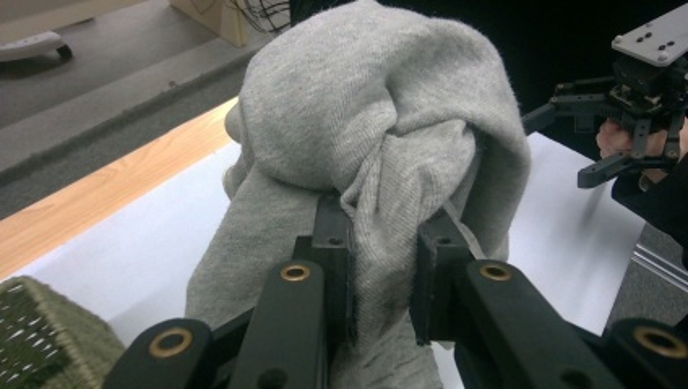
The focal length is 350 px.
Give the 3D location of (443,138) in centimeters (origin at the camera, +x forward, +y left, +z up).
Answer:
(8.7, -2.5, 1.4)

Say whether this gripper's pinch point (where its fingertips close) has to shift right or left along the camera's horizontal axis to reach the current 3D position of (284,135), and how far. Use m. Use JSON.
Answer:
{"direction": "left", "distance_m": 0.025}

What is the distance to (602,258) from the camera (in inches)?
17.40

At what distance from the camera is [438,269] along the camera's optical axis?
0.08 m

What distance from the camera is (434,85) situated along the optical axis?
9.0 centimetres

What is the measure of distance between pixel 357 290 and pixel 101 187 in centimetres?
49.2

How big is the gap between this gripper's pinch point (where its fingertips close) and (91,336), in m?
0.27

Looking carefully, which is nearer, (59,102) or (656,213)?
(656,213)

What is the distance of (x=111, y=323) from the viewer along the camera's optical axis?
1.122 ft

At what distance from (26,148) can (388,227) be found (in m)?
1.65

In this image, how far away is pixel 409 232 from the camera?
0.08 m

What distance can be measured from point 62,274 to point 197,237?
136 millimetres

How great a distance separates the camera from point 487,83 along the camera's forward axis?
91mm

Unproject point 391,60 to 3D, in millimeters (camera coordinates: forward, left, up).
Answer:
(85, -12, 32)

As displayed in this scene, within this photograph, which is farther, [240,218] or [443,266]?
[240,218]

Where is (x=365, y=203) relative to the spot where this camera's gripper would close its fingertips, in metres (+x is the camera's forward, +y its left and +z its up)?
(-0.026, 0.004, 0.005)

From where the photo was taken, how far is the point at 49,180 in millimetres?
1204

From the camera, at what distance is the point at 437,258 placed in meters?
0.07

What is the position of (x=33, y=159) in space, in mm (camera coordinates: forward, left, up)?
(1231, 1096, 124)

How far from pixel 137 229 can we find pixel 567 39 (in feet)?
2.18

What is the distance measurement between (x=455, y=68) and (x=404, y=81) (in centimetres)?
1.4

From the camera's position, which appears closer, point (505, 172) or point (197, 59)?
point (505, 172)

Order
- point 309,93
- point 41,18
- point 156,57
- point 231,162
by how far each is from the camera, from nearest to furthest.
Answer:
1. point 309,93
2. point 231,162
3. point 41,18
4. point 156,57

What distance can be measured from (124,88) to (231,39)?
554mm

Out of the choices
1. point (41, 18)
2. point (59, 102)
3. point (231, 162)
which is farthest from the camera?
point (59, 102)

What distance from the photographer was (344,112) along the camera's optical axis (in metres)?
0.09

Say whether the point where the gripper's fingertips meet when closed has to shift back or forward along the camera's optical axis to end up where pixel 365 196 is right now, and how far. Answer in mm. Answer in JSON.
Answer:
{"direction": "back", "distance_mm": 26}
